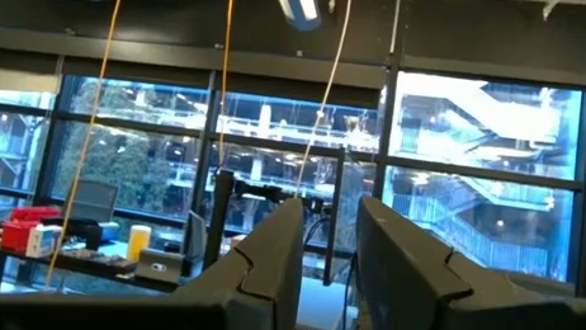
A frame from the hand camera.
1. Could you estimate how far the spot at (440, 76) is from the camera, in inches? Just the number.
137.8
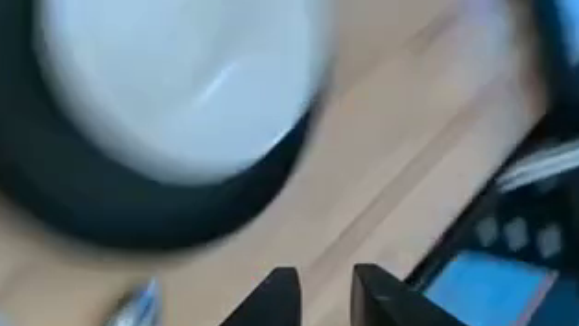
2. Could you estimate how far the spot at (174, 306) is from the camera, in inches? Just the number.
15.0
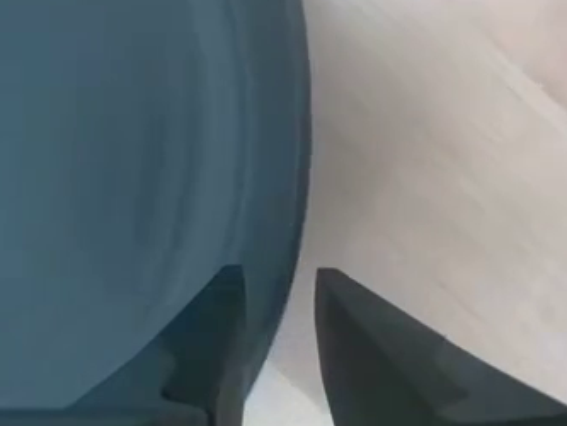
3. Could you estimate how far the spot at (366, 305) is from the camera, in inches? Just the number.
3.4
